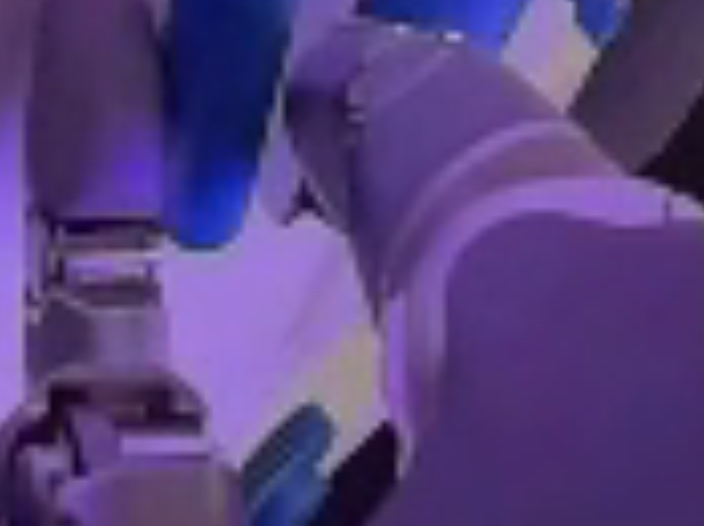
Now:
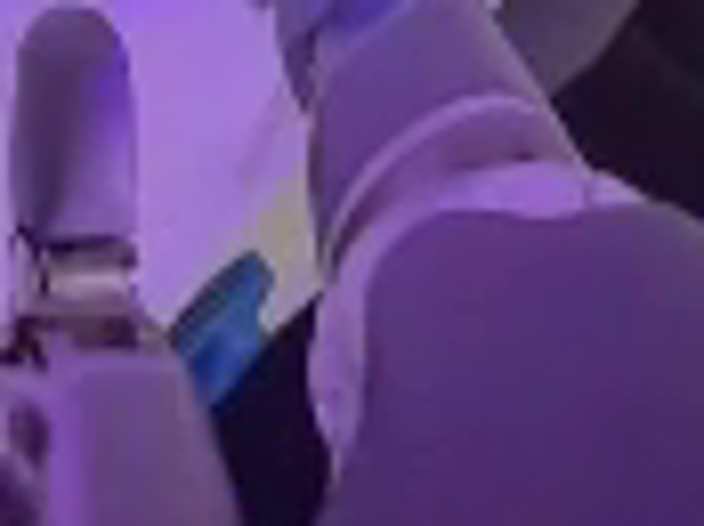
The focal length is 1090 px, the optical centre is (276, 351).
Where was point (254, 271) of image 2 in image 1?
[313, 423]
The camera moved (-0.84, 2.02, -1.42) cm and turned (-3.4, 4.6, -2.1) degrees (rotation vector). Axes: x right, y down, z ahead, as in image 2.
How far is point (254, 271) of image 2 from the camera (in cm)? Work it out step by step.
In image 1: (313, 423)
Lens distortion: too large to triangulate
Depth by eye: about 37.5 cm
